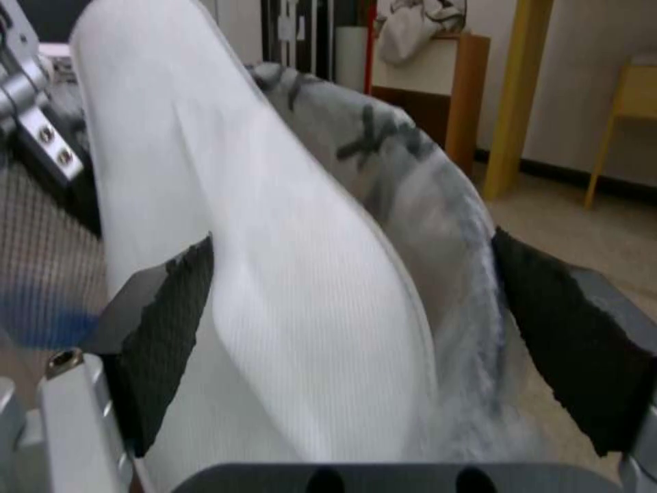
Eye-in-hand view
the camera and the spot at pixel column 89, row 302 less than 50 centimeters apart?
A: No B: Yes

B

How far back from the lens is the spot at pixel column 421, row 26?
A: 124.2 centimeters B: 177.6 centimeters C: 254.0 centimeters

A

Can you tell me whether the spot at pixel column 85, row 259 or the spot at pixel column 196, row 215 is closer to the camera?
A: the spot at pixel column 196, row 215 B: the spot at pixel column 85, row 259

A

